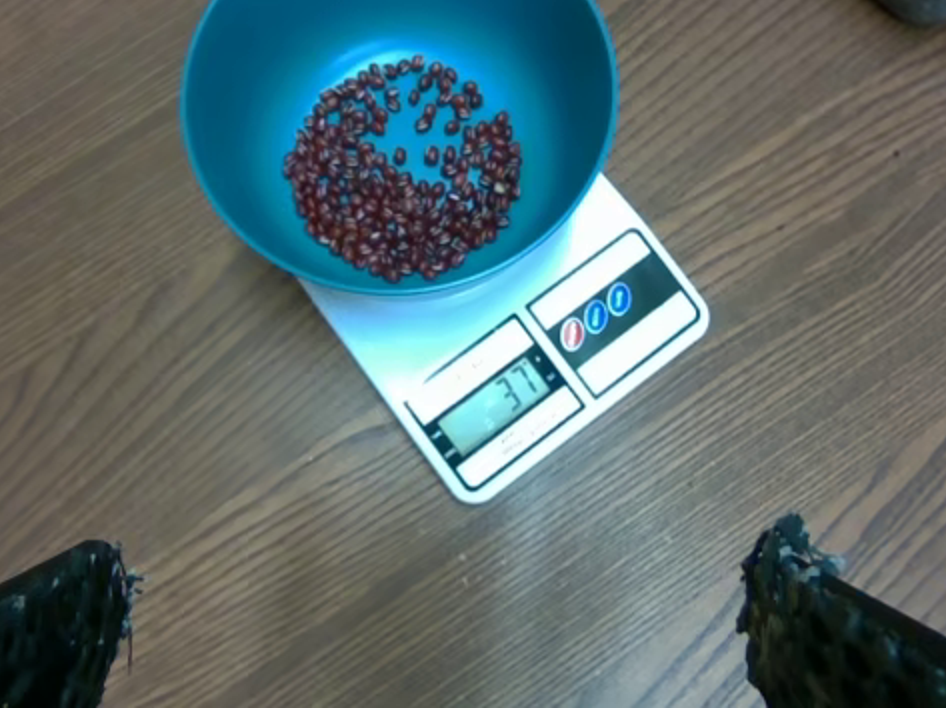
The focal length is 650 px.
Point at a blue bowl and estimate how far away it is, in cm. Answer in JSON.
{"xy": [287, 39], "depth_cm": 29.0}
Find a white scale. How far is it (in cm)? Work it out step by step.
Pixel: (501, 361)
Endpoints: (385, 399), (637, 215)
Apparent size = sqrt((637 - 385)^2 + (399 - 215)^2) = 312 px
True size: about 15.2 cm
Distance = focal length * true size / apparent size = 650 * 15.2 / 312 = 31.7 cm
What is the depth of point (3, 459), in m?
0.325
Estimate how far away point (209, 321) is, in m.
0.337
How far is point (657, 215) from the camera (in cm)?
34.1
